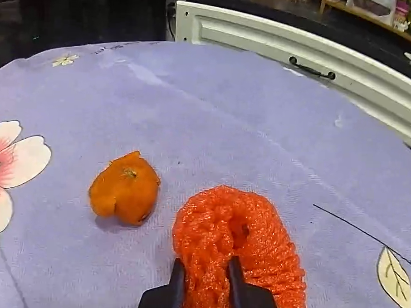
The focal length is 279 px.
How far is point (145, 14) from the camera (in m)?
1.050
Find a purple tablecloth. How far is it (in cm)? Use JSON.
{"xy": [206, 117], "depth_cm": 24.4}
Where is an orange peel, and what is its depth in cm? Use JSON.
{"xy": [125, 189], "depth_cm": 15.4}
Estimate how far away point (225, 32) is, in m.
0.610
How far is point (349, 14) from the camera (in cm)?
58.3
